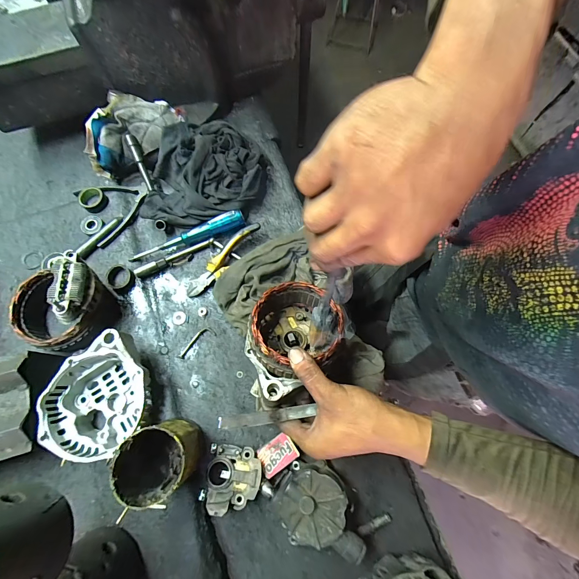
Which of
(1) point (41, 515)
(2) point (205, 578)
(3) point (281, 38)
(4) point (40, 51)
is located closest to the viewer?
(1) point (41, 515)

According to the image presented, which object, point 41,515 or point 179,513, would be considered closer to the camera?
point 41,515

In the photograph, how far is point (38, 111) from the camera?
0.498 m

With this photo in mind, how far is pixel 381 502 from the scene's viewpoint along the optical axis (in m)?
0.411

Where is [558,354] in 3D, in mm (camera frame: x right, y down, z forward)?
(196, 47, 217)

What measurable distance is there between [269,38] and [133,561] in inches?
30.75

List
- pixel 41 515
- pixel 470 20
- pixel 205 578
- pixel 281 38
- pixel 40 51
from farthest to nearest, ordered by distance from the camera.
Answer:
pixel 281 38 → pixel 40 51 → pixel 205 578 → pixel 41 515 → pixel 470 20

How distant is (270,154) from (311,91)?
4.816ft

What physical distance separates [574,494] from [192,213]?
550mm

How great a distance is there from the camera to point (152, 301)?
480mm

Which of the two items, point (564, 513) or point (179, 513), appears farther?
point (179, 513)

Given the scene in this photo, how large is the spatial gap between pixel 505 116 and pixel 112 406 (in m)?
0.504

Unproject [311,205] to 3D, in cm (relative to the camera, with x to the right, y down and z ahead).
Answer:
(1.5, -5.5, 19.7)

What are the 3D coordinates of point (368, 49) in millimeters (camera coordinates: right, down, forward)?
(515, -1559, 1938)

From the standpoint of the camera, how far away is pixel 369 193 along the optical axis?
0.162 meters

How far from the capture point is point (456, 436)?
0.933 feet

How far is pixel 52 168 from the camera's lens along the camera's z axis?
21.84 inches

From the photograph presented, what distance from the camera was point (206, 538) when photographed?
392 mm

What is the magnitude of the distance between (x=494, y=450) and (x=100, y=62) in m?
0.698

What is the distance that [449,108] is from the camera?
148 mm

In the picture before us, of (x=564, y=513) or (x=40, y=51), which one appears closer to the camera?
(x=564, y=513)

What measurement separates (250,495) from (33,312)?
401 mm

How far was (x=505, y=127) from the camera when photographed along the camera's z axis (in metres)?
0.152
